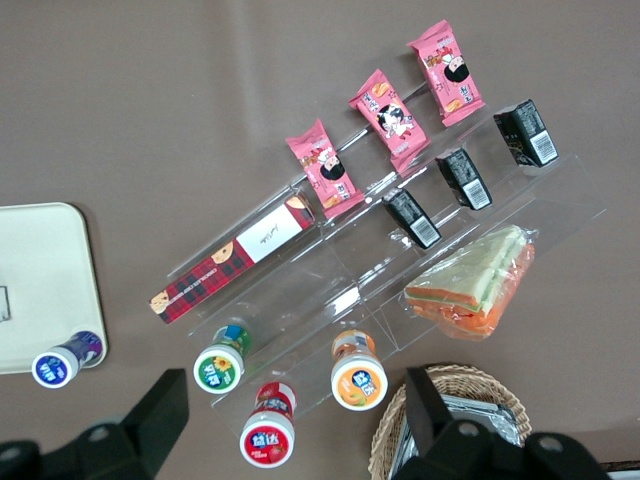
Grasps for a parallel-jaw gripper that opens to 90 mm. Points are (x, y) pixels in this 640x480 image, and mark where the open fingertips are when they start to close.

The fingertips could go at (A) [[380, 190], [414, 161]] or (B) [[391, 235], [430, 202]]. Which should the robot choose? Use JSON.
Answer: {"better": "B", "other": "slips"}

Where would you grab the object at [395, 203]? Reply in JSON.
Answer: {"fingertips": [[392, 231], [426, 203]]}

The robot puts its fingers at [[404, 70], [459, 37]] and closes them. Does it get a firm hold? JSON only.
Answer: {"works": true}

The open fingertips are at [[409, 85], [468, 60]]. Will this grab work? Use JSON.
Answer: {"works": true}

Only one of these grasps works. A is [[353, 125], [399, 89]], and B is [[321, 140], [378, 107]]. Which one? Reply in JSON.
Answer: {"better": "A", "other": "finger_hits_object"}

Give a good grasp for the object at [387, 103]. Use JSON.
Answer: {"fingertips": [[367, 148], [409, 97]]}

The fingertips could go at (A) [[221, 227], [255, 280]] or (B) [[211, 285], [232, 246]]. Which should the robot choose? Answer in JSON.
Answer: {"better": "A", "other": "too_narrow"}

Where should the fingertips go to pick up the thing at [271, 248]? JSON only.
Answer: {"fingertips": [[220, 236], [249, 275]]}

